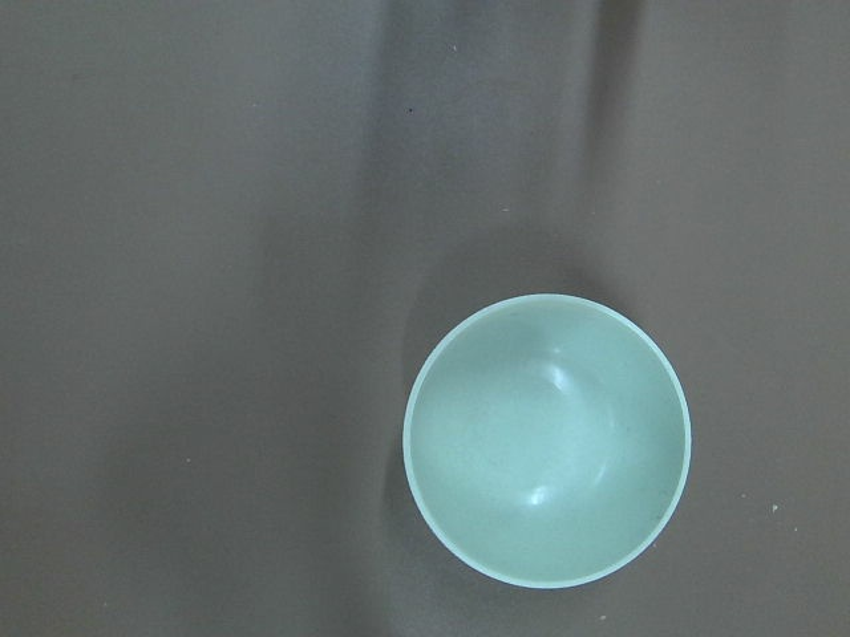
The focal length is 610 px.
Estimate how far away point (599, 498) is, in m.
0.32
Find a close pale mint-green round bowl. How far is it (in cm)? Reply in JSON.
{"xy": [547, 425], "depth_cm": 33.7}
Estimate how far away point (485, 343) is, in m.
0.32
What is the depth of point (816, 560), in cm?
34.9
